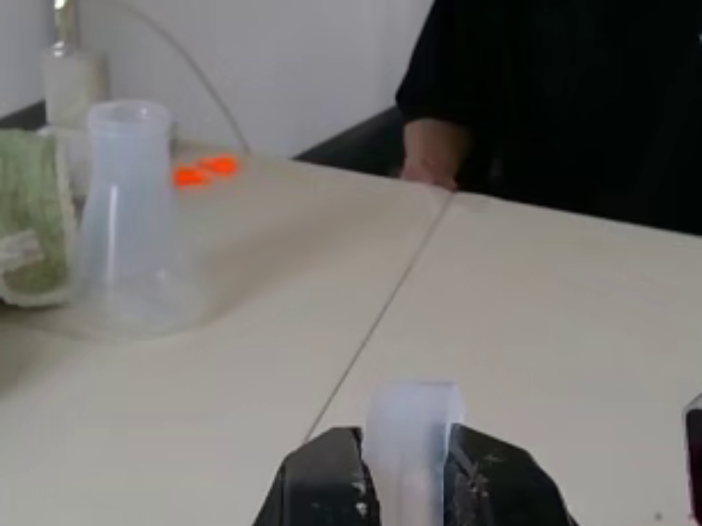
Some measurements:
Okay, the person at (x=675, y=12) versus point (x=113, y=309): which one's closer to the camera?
point (x=113, y=309)
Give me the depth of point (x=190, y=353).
53.6 cm
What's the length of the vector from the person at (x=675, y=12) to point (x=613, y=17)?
6.1 cm
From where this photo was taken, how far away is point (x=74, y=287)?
54.9 cm
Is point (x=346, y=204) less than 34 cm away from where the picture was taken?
no
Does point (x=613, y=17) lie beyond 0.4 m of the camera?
yes
